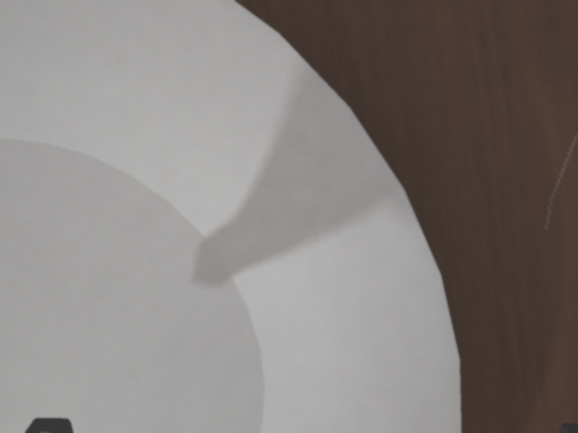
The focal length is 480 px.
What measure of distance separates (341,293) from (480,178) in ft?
0.14

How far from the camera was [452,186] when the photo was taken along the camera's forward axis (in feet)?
0.37

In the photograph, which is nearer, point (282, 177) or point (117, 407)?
point (282, 177)

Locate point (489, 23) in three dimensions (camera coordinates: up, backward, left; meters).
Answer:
(0.044, -0.105, -0.045)

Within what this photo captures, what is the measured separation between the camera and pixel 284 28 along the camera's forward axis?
11.3cm

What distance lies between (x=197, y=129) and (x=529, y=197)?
80mm

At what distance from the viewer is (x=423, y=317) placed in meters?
0.10

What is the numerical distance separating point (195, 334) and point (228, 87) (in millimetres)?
66

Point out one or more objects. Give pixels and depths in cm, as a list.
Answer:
- plate [170, 233]: 12.4 cm

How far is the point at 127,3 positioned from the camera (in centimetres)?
10.0

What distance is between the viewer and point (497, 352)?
0.397 feet

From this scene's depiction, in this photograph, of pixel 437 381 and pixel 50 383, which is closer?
pixel 437 381

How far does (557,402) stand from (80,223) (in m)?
0.13

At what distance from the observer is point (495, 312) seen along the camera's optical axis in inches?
4.68

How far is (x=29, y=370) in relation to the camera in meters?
0.14

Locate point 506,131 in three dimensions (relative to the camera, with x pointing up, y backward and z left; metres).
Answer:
(0.020, -0.109, -0.051)

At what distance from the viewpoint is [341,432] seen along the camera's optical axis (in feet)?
0.39
